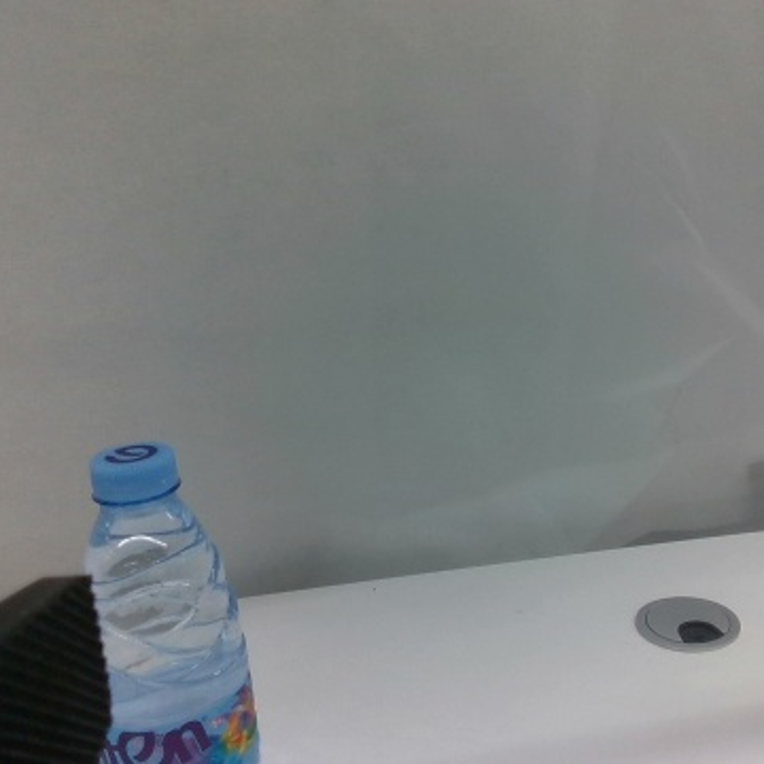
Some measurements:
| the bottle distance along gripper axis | 8 inches |
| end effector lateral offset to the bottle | left by 4 inches |
